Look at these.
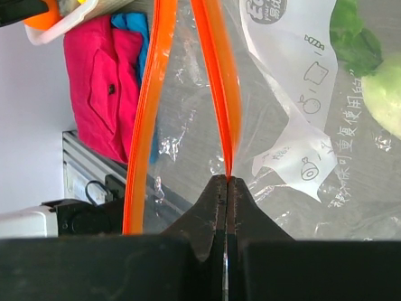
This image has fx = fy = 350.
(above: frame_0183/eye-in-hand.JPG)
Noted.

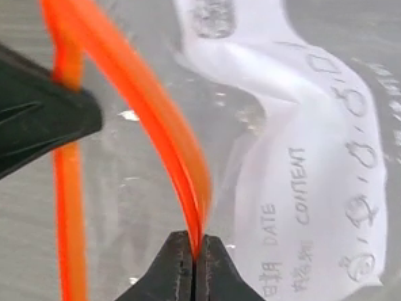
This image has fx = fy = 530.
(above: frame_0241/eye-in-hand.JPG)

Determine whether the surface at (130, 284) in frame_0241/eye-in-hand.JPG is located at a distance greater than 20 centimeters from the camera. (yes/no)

Yes

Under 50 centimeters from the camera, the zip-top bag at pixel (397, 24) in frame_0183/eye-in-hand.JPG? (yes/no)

Yes

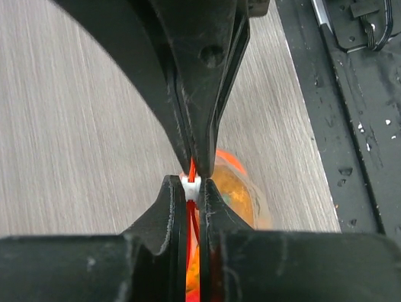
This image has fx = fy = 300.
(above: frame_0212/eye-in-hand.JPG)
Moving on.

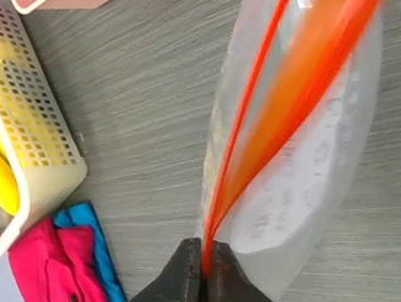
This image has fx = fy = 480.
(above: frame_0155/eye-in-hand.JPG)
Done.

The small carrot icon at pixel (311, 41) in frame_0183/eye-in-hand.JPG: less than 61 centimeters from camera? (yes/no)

Yes

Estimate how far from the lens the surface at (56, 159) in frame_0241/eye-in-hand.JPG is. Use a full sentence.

The range from the camera to the surface at (56, 159) in frame_0241/eye-in-hand.JPG is 26.2 centimeters.

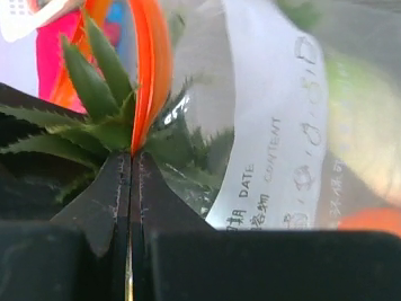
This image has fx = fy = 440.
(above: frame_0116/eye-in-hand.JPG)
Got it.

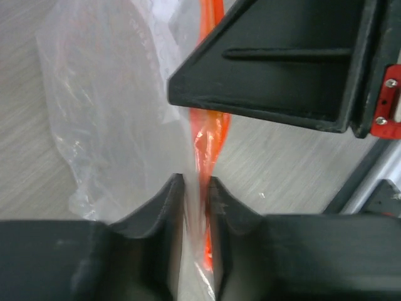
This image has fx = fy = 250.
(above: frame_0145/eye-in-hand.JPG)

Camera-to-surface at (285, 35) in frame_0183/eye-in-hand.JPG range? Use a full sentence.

Measured from the camera, the surface at (285, 35) in frame_0183/eye-in-hand.JPG is 36.3 centimeters away.

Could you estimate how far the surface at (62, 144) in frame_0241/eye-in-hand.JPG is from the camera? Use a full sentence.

Judging by eye, the surface at (62, 144) in frame_0241/eye-in-hand.JPG is 24.9 centimeters from the camera.

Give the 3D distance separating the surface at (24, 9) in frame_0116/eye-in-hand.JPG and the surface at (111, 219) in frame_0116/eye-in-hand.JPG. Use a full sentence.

Measured in 3D, the distance from the surface at (24, 9) in frame_0116/eye-in-hand.JPG to the surface at (111, 219) in frame_0116/eye-in-hand.JPG is 66.4 centimeters.

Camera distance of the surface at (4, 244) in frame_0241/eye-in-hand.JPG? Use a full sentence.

Relative to the camera, the surface at (4, 244) in frame_0241/eye-in-hand.JPG sits at a depth of 46.4 centimeters.

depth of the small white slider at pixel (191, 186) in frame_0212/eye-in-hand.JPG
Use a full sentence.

In camera coordinates, the small white slider at pixel (191, 186) in frame_0212/eye-in-hand.JPG has a depth of 13.8 centimeters.

